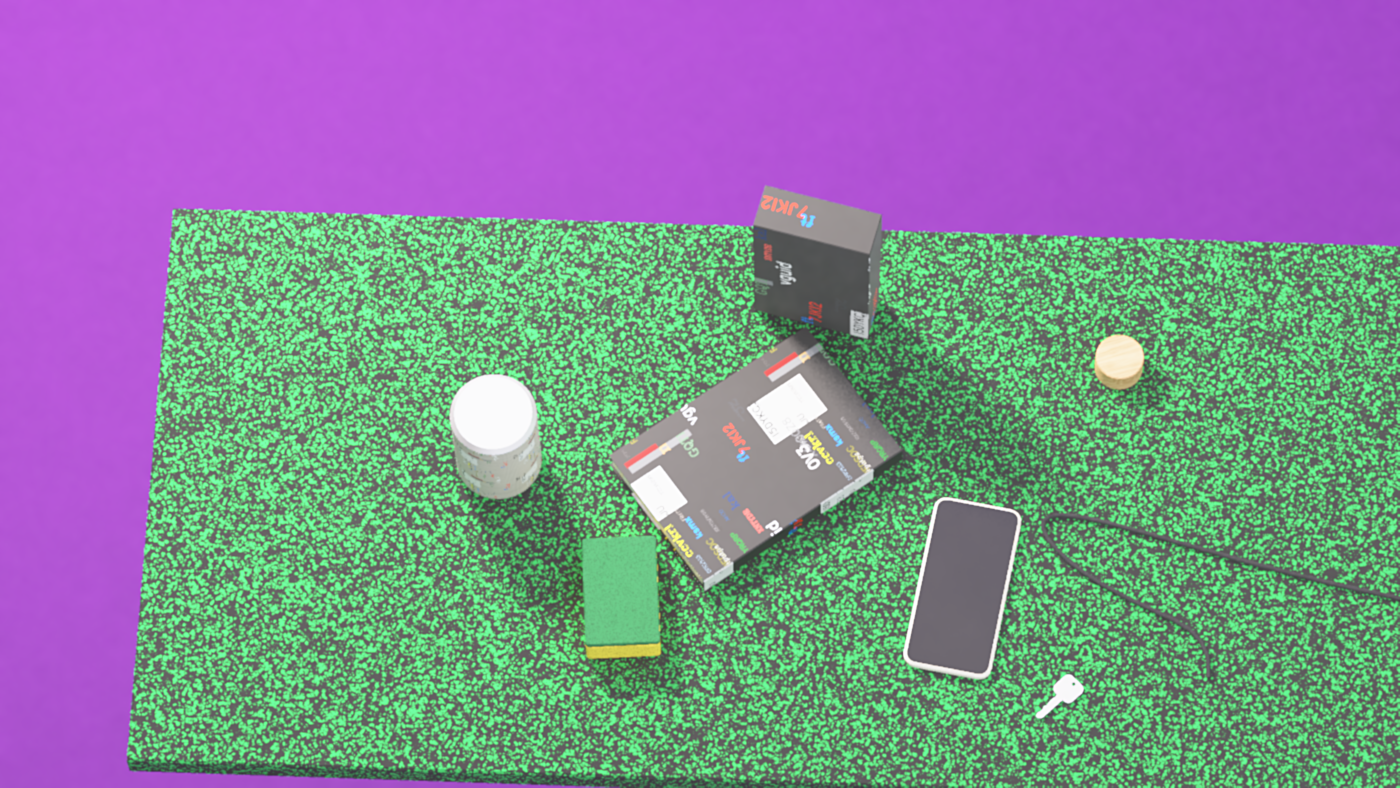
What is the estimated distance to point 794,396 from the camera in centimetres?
492.7

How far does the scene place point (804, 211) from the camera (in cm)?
482.1

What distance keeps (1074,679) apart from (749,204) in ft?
3.57

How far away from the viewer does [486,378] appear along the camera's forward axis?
4842 millimetres

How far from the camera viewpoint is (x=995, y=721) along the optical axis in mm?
4832

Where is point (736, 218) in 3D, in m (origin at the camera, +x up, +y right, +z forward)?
(0.179, 0.037, 5.794)

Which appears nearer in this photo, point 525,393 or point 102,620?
point 525,393

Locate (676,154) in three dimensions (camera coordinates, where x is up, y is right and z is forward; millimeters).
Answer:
(246, -24, 5823)

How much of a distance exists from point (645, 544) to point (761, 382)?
0.608 ft

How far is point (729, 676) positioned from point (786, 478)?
0.596 ft

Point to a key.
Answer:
(1063, 694)

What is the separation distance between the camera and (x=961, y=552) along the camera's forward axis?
4.88 meters

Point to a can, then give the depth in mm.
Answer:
(496, 436), 4821 mm

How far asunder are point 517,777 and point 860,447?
16.30 inches

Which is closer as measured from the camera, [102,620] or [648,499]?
[648,499]

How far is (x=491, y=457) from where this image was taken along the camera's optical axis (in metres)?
4.83

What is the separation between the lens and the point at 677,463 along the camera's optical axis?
16.089 feet

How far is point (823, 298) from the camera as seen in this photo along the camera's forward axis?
491.7 centimetres

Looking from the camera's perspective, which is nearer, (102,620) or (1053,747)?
(1053,747)
